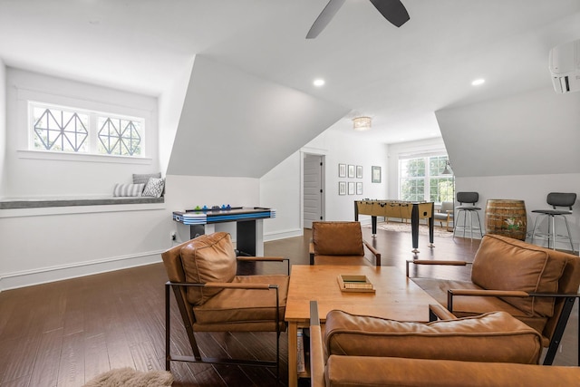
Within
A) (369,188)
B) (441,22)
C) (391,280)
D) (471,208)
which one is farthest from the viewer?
(369,188)

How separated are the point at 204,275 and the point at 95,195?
3.43m

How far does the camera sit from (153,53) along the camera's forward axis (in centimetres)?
293

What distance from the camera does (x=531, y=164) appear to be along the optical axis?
192 inches

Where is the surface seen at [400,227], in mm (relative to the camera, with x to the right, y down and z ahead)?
(3160, 962, 7277)

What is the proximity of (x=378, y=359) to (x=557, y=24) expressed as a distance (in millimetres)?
3584

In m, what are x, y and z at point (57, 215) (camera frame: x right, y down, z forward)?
(-2.98, 0.28, 3.25)

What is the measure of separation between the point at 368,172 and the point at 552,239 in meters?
4.41

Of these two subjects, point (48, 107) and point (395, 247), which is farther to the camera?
point (395, 247)

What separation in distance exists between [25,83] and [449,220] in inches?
362

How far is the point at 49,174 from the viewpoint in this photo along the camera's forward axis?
3.60 meters

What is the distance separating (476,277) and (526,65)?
3.06m

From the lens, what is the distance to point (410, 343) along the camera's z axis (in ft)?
2.18

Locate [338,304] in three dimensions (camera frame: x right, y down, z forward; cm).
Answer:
(28, 64, 147)

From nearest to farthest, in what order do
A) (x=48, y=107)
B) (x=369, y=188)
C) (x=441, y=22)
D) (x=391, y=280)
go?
(x=391, y=280)
(x=441, y=22)
(x=48, y=107)
(x=369, y=188)

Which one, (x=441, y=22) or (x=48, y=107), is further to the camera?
(x=48, y=107)

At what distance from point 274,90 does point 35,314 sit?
3683 mm

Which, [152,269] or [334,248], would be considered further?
[152,269]

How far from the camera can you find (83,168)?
3.86 m

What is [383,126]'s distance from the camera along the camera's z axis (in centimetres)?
636

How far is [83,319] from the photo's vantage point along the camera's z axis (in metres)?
2.28

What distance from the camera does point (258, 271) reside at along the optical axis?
11.6 ft

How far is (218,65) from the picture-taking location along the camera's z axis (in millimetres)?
3131
